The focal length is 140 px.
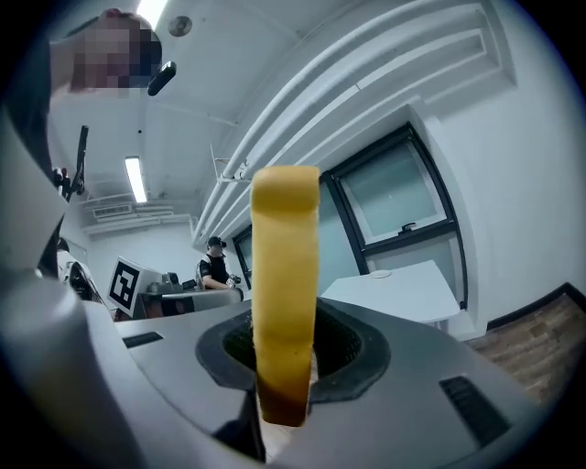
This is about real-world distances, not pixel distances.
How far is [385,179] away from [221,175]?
1547 millimetres

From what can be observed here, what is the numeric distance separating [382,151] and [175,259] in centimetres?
428.8

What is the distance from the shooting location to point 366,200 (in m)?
1.213

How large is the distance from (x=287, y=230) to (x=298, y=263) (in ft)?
0.050

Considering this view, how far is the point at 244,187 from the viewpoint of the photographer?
1.511m

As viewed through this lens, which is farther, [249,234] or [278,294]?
[249,234]

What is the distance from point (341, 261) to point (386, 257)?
1.567 ft

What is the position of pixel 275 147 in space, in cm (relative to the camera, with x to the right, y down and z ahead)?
(-16.1, -71.0, 105.1)

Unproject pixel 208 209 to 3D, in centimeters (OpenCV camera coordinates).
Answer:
(-116.8, -31.5, 169.2)

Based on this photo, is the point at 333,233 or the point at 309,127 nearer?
the point at 309,127

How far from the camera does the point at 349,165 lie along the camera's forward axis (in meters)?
1.177

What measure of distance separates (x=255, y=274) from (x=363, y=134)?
4.127 ft

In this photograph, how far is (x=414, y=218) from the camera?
0.957 meters

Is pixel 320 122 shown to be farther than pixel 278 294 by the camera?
Yes

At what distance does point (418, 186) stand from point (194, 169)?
11.733 ft

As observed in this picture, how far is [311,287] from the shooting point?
0.204ft

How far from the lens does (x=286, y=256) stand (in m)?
0.060

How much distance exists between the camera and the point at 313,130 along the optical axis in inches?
39.48

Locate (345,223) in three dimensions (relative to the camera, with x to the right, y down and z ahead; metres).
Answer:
(0.499, -0.091, 1.297)

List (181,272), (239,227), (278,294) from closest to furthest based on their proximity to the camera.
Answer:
(278,294) < (239,227) < (181,272)

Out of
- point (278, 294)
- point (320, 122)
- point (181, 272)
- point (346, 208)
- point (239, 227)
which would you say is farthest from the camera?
point (181, 272)

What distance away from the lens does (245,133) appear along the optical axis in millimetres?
1687

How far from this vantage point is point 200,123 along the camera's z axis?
1.533 metres
